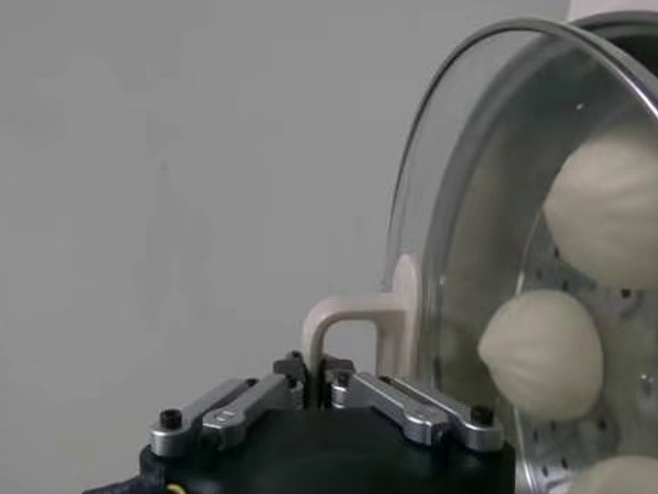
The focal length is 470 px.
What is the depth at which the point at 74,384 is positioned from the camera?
513mm

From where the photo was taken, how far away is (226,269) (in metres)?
0.520

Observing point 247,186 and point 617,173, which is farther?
point 247,186

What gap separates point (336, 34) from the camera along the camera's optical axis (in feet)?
1.648

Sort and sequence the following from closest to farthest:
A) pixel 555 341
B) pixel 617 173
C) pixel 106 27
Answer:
pixel 617 173 → pixel 555 341 → pixel 106 27

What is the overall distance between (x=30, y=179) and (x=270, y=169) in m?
0.267

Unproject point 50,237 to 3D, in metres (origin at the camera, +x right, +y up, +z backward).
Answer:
(-0.312, 0.010, -0.498)

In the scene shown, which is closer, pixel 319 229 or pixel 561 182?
pixel 561 182

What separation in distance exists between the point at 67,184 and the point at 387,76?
0.370 meters

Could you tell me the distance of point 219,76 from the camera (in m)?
0.500

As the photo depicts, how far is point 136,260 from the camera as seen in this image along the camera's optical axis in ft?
1.673

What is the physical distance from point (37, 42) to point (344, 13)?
13.09 inches

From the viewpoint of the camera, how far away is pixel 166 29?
49.1cm

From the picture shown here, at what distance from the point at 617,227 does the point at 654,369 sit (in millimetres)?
76

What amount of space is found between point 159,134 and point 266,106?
12.2 cm

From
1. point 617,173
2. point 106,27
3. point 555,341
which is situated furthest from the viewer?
point 106,27

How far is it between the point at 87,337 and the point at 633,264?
20.19 inches

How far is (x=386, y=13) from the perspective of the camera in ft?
1.654

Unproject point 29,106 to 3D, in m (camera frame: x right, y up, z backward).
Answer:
(-0.329, 0.154, -0.485)

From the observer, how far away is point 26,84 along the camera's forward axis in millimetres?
483

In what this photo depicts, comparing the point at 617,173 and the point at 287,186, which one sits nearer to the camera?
the point at 617,173

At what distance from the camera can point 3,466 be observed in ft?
1.674

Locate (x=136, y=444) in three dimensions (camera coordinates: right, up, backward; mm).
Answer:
(-226, -231, -524)
